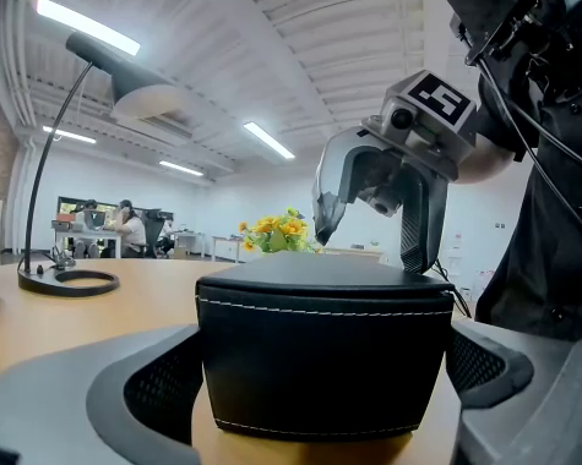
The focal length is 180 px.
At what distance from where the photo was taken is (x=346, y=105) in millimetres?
2558

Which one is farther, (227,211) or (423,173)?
(227,211)

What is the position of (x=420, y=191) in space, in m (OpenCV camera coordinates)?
(0.103, -0.034, 0.124)

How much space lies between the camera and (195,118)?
10.262ft

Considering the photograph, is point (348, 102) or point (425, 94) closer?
point (425, 94)

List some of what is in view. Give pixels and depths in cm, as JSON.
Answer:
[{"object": "box", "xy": [324, 317], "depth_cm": 7.6}]

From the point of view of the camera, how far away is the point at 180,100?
2.588m

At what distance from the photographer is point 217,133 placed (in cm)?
379.4

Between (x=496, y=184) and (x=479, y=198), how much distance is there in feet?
1.677

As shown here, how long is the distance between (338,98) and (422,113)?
3.087 m

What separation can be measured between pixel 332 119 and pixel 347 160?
136.38 inches

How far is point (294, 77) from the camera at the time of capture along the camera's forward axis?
199.2cm

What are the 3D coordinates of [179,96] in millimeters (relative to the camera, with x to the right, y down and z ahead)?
(-1883, -2143, 2476)

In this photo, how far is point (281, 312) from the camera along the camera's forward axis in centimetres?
8.1

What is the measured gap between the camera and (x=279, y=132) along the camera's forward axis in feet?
11.897

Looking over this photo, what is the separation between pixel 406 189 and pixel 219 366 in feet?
0.636

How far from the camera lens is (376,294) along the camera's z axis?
0.242 feet

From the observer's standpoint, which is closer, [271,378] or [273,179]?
[271,378]
